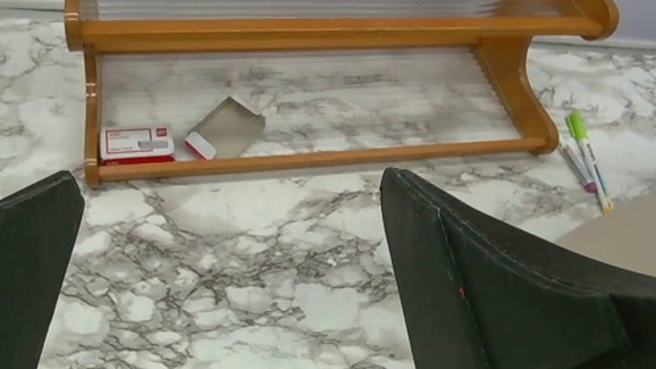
Determine if the red-white box at 138,143 is positioned left of the end effector. True or false?
Answer: True.
Let me know the depth of the red-white box at 138,143.
Answer: 49.2 centimeters.
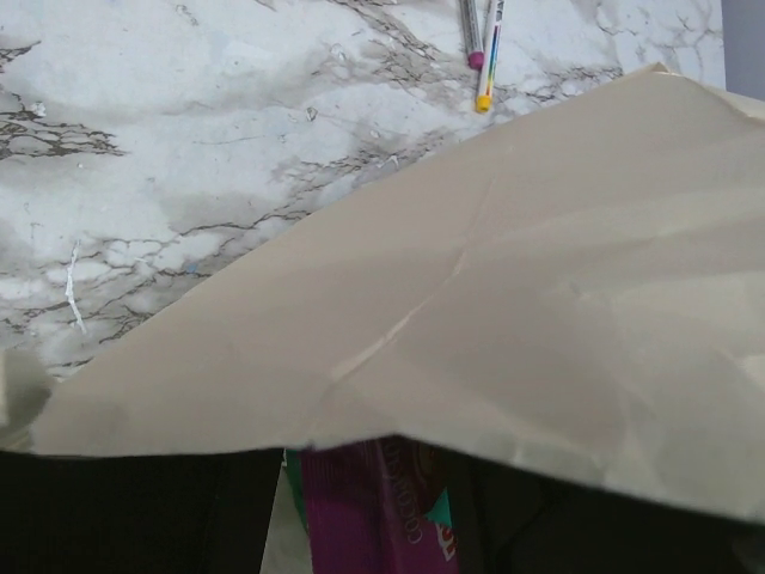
Let me know the depth of the purple packet at 359,514.
Answer: 15.2 centimeters.
